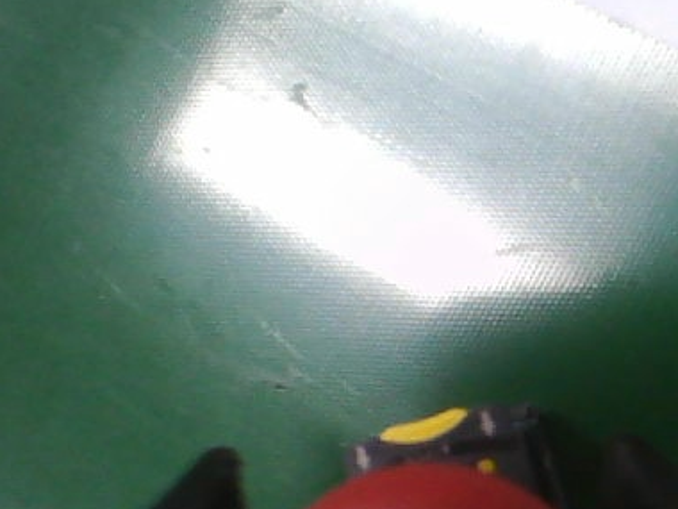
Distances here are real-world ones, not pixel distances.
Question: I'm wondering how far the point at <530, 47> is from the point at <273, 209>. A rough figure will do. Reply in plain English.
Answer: 6 centimeters

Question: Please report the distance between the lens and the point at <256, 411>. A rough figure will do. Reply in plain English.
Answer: It's about 16 centimeters away.

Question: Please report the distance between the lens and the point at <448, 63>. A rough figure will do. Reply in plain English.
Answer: I'd estimate 16 centimeters.

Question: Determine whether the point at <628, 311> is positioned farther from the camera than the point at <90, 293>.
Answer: No.

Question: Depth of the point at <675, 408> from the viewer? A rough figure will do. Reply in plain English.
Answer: Roughly 15 centimeters.

